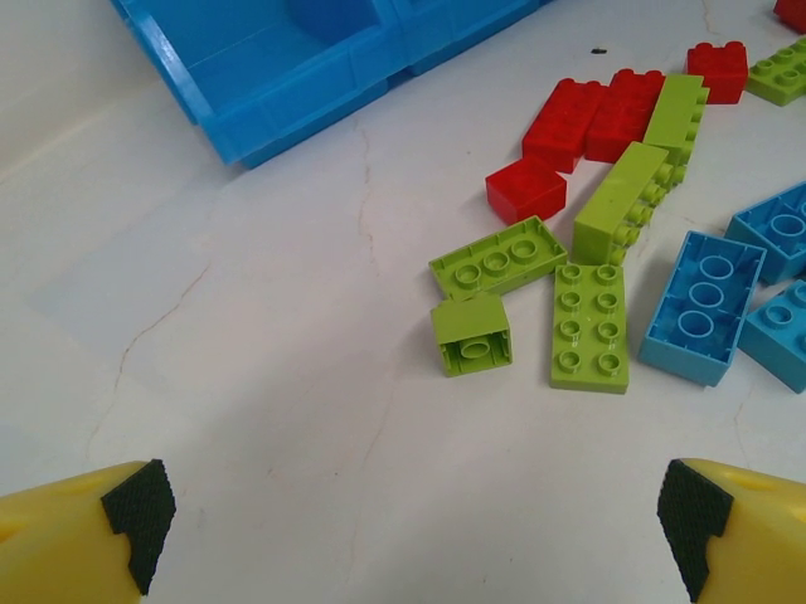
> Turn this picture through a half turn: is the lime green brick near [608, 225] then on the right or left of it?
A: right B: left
B
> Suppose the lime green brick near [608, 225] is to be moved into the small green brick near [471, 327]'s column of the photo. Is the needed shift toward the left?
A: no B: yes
B
